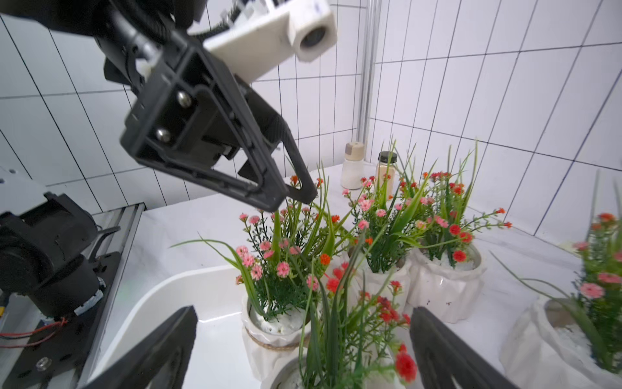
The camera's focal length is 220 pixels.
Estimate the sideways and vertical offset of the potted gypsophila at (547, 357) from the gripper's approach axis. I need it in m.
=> It's 0.21 metres right and 0.12 metres down in the gripper's frame.
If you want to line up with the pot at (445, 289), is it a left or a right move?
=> I'd say right.
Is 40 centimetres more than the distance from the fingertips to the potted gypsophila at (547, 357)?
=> Yes.
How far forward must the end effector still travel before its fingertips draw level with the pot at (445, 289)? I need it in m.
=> Something like 0.12 metres.
